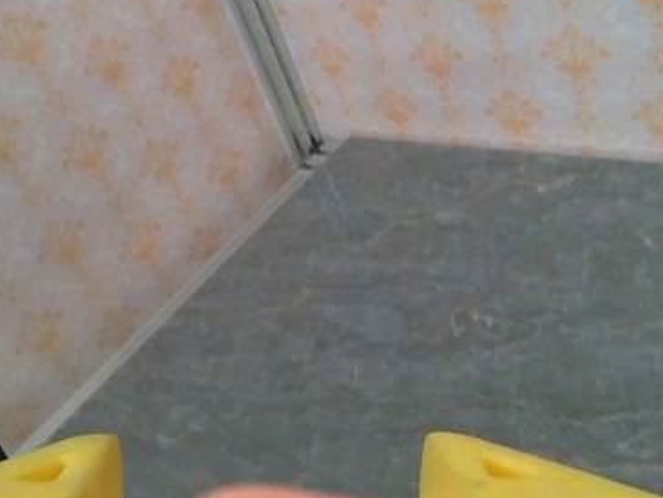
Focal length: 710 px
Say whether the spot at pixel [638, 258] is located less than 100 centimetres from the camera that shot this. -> Yes
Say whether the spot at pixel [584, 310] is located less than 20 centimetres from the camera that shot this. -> No
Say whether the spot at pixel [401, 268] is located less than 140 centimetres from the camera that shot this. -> Yes
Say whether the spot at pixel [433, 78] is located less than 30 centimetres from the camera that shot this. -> No
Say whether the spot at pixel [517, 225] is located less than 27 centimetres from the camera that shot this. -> No
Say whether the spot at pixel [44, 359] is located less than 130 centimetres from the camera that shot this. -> Yes
